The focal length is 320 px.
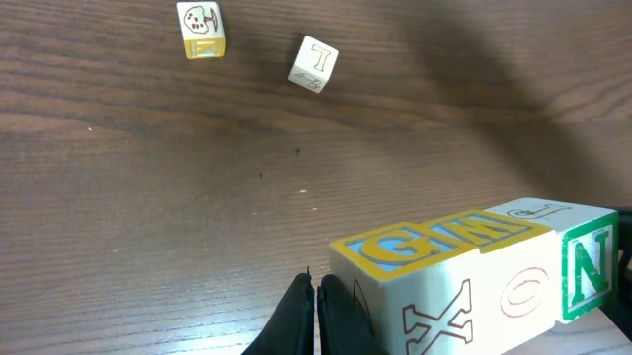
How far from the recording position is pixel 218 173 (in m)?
0.252

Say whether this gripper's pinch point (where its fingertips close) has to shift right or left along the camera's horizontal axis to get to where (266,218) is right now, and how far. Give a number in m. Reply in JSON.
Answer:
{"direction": "left", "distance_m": 0.041}

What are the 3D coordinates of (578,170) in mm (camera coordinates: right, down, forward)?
(302, -9, 369)

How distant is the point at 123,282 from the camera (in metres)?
0.223

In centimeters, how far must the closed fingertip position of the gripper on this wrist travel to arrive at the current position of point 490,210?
6.6

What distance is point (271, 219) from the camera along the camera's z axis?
0.259 meters

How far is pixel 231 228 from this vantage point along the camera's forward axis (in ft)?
0.818

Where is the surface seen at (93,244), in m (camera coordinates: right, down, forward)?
(-0.157, 0.046, 0.221)

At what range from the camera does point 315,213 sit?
270 mm

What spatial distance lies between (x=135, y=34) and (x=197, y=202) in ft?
0.465

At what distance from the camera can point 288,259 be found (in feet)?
0.848

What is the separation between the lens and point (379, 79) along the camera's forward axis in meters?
0.308

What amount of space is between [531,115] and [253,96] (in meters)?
0.310

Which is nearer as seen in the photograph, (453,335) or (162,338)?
(453,335)

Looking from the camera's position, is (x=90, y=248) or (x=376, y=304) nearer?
(x=376, y=304)

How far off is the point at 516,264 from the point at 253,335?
213 millimetres

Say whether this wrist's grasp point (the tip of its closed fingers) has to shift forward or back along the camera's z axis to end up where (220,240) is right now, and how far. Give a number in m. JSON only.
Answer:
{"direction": "forward", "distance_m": 0.150}

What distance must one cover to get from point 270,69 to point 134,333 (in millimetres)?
227

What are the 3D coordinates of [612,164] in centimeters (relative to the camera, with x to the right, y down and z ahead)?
(35.9, -1.7, 38.7)

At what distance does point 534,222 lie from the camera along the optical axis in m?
0.095

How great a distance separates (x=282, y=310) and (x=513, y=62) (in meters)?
0.408

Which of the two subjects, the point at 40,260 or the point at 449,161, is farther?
the point at 449,161

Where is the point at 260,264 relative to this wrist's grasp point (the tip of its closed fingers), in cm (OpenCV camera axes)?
(-4.5, 3.4, 15.6)

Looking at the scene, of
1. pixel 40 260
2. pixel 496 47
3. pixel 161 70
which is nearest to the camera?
pixel 40 260

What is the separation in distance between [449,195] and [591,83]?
10.52 inches

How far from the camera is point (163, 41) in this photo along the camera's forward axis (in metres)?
0.255

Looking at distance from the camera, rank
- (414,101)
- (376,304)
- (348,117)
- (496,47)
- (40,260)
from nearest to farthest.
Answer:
(376,304) < (40,260) < (348,117) < (414,101) < (496,47)
